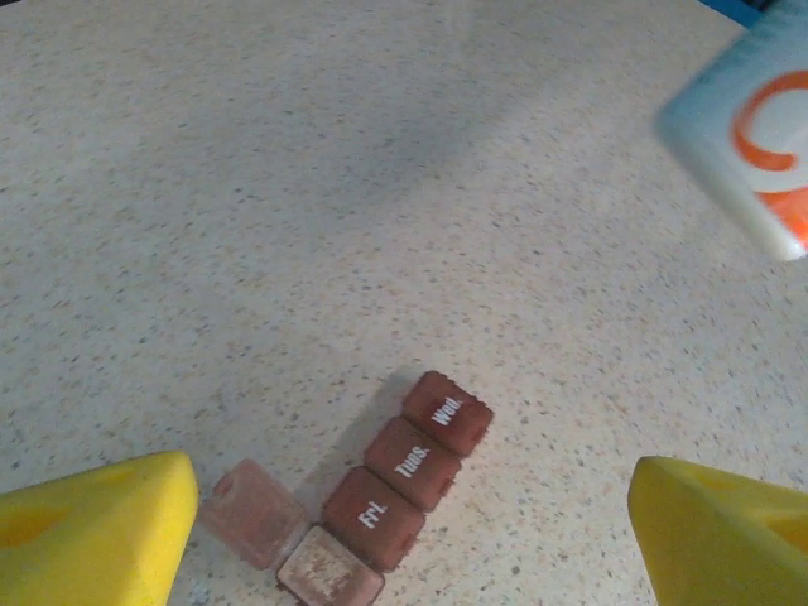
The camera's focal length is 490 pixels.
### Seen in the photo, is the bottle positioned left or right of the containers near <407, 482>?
right

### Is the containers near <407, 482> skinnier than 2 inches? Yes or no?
yes

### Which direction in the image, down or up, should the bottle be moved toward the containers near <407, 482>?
down

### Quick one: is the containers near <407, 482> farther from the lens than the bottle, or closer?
farther

